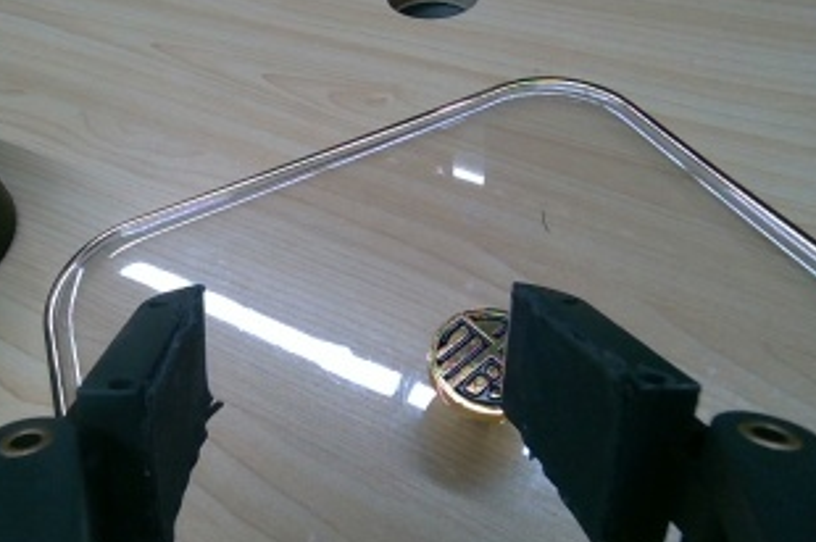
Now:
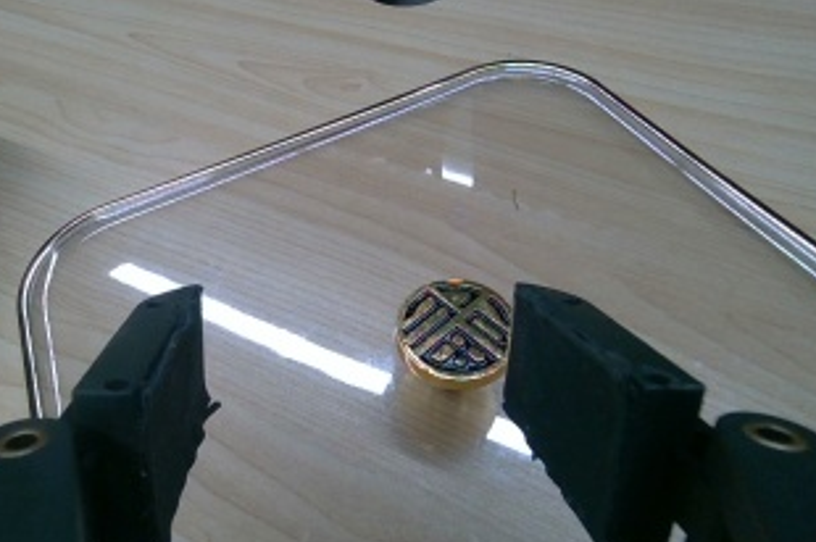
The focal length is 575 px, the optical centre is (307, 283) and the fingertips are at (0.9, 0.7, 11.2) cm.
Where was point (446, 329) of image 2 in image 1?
[480, 360]
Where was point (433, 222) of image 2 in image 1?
[460, 242]
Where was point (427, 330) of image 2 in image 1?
[461, 360]
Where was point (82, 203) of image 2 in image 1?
[108, 218]
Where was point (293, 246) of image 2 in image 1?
[320, 265]
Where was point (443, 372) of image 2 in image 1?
[478, 404]
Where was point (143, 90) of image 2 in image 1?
[168, 103]
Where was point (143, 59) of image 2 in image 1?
[166, 70]
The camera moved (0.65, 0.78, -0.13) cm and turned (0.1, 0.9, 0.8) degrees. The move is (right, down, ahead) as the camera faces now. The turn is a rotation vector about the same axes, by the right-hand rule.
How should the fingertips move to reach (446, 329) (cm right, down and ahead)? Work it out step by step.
In image 1: (480, 360)
Lens distortion: small
Without the rotation = (480, 360) rotated by (-0.1, -0.9, -0.8) degrees = (471, 358)
Disparity in y = 358 - 329 = 29 px
Pixels from centre = 358 - 283 = 75 px
Depth = (focal length × move down - pixels from centre × move ahead) / disparity = (575 × 0.78 - 75 × (-0.13)) / 29 = (448.5 - (-9.75)) / 29 = 458.25 / 29 = 15.8 cm
Right of the camera = (x - centre x) × depth / focal length = (446 - 307) × 15.8 / 575 = 3.8 cm
Down from the camera = (y - centre y) × depth / focal length = (329 - 283) × 15.8 / 575 = 1.3 cm
Offset = (right, down, depth) - fingertips = (3.8, 1.3, 15.8) - (0.9, 0.7, 11.2) = (2.9, 0.6, 4.6) cm
Would closing now pinch that exact spot? no
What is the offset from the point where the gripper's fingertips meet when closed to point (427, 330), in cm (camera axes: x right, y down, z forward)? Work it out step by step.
In image 1: (461, 360)
Lens distortion: small
Without the rotation = (461, 360) rotated by (-0.1, -0.9, -0.8) degrees = (452, 359)
Disparity in y = 359 - 330 = 29 px
Pixels from centre = 359 - 283 = 76 px
Depth = (focal length × move down - pixels from centre × move ahead) / disparity = (575 × 0.78 - 76 × (-0.13)) / 29 = (448.5 - (-9.88)) / 29 = 458.38 / 29 = 15.8 cm
Right of the camera = (x - centre x) × depth / focal length = (427 - 307) × 15.8 / 575 = 3.3 cm
Down from the camera = (y - centre y) × depth / focal length = (330 - 283) × 15.8 / 575 = 1.3 cm
Offset = (right, down, depth) - fingertips = (3.3, 1.3, 15.8) - (0.9, 0.7, 11.2) = (2.4, 0.6, 4.6) cm
Would closing now pinch that exact spot? no
